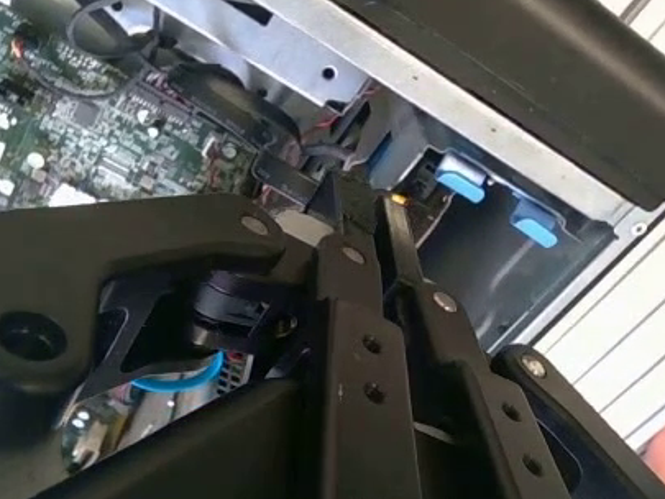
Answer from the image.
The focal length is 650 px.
Out of the point at [573, 73] and the point at [335, 104], the one further from the camera is the point at [335, 104].
The point at [431, 40] and the point at [335, 104] sit about 3.5 inches from each other.
Seen from the camera, the point at [639, 151] lies at a depth of 7.4 inches.
For the point at [431, 40] versus the point at [554, 278], closer to the camera is the point at [431, 40].
The camera is separated from the point at [609, 127] by 7.2 inches.
Along the camera's viewing axis, the point at [222, 104] is 12.9 inches out.
